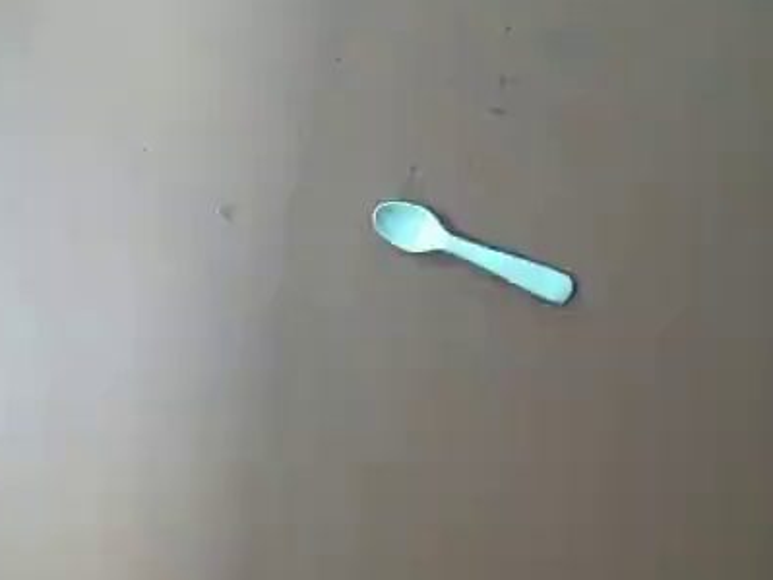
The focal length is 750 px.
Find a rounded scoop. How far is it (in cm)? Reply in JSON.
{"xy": [407, 224], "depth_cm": 55.4}
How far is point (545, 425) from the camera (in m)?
0.586
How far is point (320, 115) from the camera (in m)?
0.542
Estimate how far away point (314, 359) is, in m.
0.578
